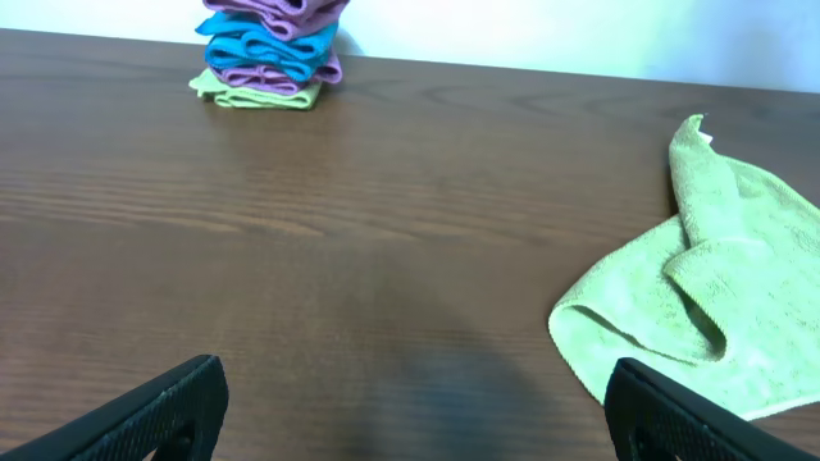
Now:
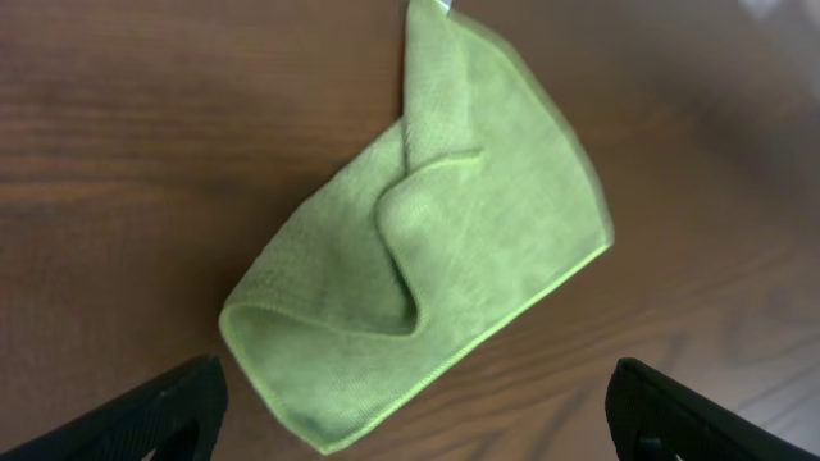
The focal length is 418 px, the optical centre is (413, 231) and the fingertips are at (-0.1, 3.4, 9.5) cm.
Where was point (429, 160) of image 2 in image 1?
[713, 237]
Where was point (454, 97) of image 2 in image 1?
[728, 198]
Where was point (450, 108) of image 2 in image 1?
[725, 205]
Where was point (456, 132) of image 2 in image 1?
[734, 224]
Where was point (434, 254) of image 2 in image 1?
[733, 301]
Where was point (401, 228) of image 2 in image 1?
[696, 278]
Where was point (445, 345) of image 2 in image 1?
[752, 393]
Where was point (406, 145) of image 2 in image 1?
[687, 228]
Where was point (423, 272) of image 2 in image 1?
[724, 311]
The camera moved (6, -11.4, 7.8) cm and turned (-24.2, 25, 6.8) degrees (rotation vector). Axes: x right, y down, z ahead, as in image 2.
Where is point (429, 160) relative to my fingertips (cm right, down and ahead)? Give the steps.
Same point in image 1: (713, 237)
Lens distortion: small
Corrected for the turn = (713, 237) rotated by (24.2, -25, -6.8) degrees = (494, 41)
Shift in y = 41 - 160 = -119 px
Pixels from centre = 41 - 231 = -190 px
Depth = (focal length * move down - pixels from centre * move ahead) / shift = (418 * (-11.4) - (-190) * 7.8) / (-119) = (-4765.2 - (-1482)) / (-119) = -3283.2 / (-119) = 27.6 cm
Right of the camera = (x - centre x) * depth / focal length = (429 - 413) * 27.6 / 418 = 1.1 cm
Down from the camera = (y - centre y) * depth / focal length = (160 - 231) * 27.6 / 418 = -4.7 cm
Offset = (right, down, depth) - fingertips = (1.1, -4.7, 27.6) - (-0.1, 3.4, 9.5) = (1.2, -8.1, 18.1) cm
Between the fingers? no
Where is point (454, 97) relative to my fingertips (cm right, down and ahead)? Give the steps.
Same point in image 1: (728, 198)
Lens distortion: small
Corrected for the turn = (728, 198) rotated by (24.2, -25, -6.8) degrees = (508, 1)
Shift in y = 1 - 97 = -96 px
Pixels from centre = 1 - 231 = -230 px
Depth = (focal length * move down - pixels from centre * move ahead) / shift = (418 * (-11.4) - (-230) * 7.8) / (-96) = (-4765.2 - (-1794)) / (-96) = -2971.2 / (-96) = 30.9 cm
Right of the camera = (x - centre x) * depth / focal length = (454 - 413) * 30.9 / 418 = 3.0 cm
Down from the camera = (y - centre y) * depth / focal length = (97 - 231) * 30.9 / 418 = -9.9 cm
Offset = (right, down, depth) - fingertips = (3.0, -9.9, 30.9) - (-0.1, 3.4, 9.5) = (3.1, -13.3, 21.4) cm
Between the fingers? no
